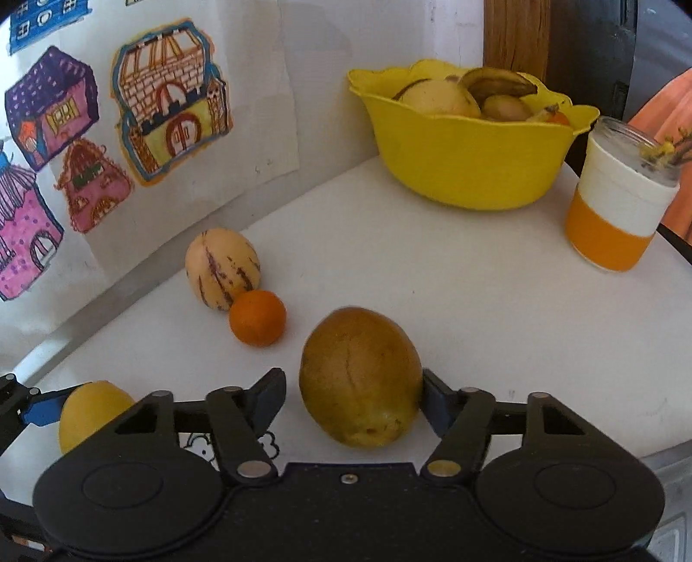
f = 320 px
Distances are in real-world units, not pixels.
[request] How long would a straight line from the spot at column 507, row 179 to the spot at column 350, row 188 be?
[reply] 14.4 cm
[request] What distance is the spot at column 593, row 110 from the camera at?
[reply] 17.8 cm
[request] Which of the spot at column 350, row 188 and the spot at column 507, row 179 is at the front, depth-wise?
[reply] the spot at column 507, row 179
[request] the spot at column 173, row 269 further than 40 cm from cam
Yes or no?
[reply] no
